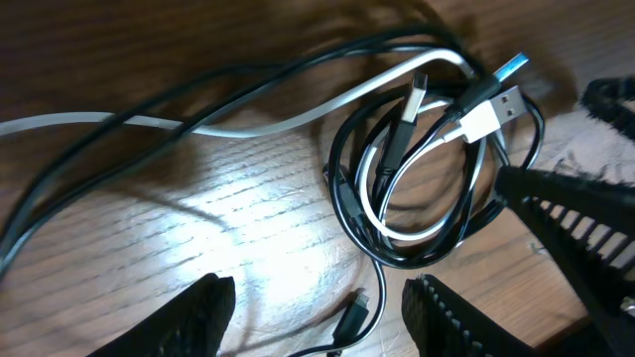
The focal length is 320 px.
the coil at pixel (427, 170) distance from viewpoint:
161 mm.
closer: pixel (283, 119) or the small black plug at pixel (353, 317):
Pixel (283, 119).
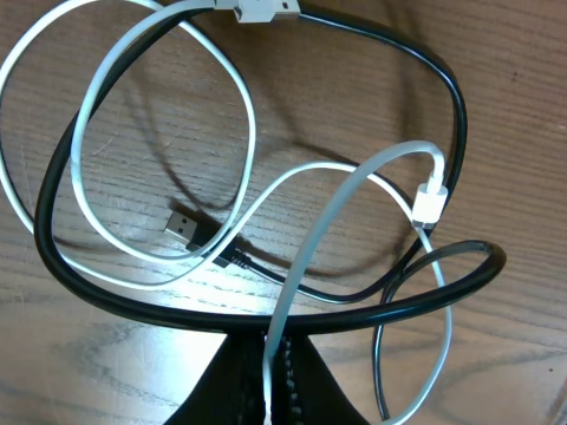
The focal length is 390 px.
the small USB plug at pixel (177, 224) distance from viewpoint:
176 mm.
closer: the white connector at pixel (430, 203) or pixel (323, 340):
The white connector at pixel (430, 203).
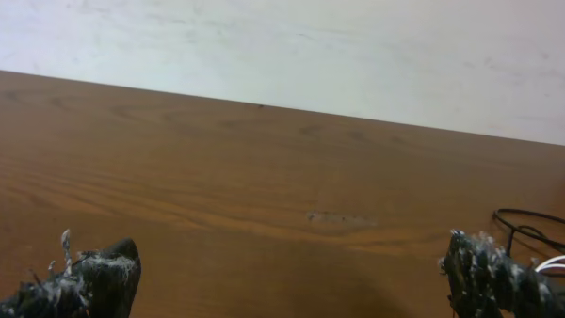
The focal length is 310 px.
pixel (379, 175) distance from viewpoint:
438 mm.
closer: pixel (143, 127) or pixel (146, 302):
Pixel (146, 302).
